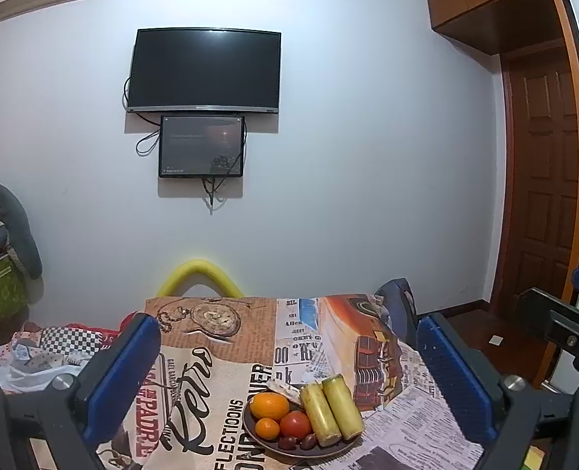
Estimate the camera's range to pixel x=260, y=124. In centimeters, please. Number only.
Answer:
146
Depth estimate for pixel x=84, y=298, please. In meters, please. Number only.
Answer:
1.36
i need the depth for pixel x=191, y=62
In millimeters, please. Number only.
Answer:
1249
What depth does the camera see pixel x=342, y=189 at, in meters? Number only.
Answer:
1.64
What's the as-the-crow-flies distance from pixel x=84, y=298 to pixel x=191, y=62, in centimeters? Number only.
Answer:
130
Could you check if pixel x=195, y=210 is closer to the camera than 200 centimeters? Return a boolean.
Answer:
true
